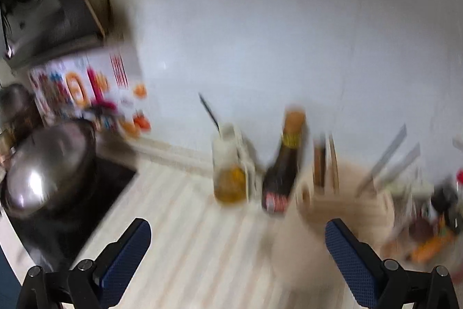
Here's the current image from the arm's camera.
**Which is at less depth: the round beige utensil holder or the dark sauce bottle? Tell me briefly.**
Should be the round beige utensil holder.

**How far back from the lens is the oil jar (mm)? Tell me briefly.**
Its depth is about 388 mm.

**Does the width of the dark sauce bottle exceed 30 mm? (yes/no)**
Yes.

